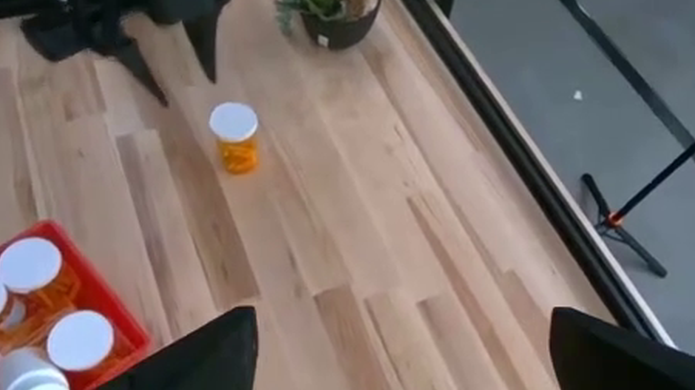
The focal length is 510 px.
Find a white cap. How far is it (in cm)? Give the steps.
Location: (31, 261)
Edge pixels: (7, 286), (52, 242)
Size in the image = √((52 - 7)² + (286 - 242)²) = 63 px
Real size ≈ 4.4 cm
Depth = focal length × real size / size in the image = 510 × 4.4 / 63 = 35.6 cm
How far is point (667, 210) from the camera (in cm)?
164.5
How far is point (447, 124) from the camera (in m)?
0.600
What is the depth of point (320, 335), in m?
0.467
